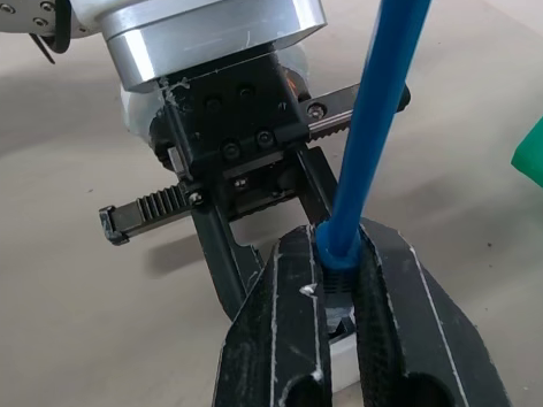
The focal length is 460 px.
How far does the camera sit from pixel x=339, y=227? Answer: 7.8 cm
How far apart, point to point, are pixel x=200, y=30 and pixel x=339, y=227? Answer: 5.9 cm
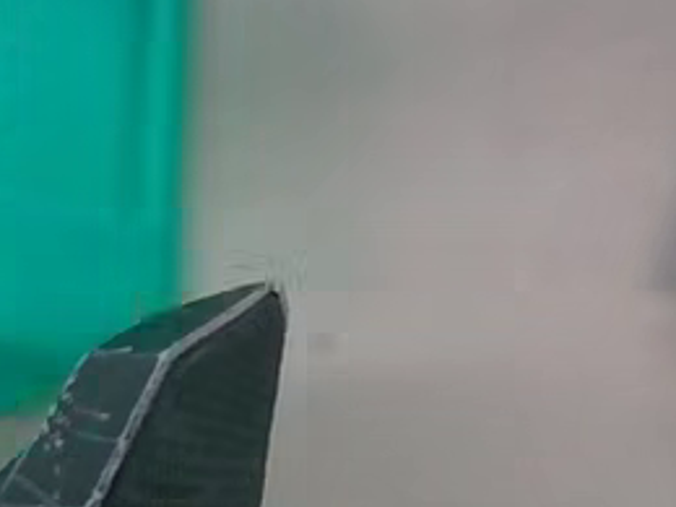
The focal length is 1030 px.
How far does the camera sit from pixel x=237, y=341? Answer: 8.8 cm
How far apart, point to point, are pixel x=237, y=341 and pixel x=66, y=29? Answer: 5.2 cm
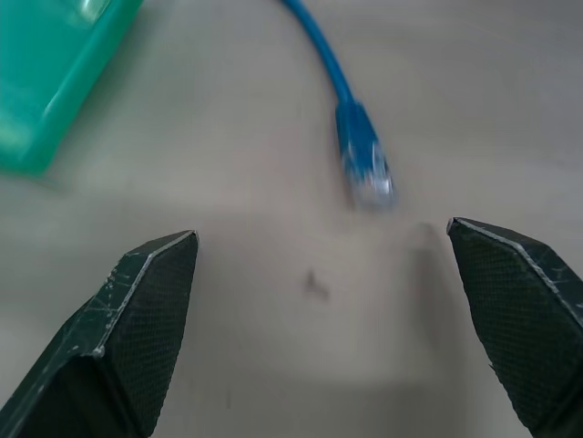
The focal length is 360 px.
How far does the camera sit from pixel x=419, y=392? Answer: 9.1 cm
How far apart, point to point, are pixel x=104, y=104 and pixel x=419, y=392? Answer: 12.7 cm
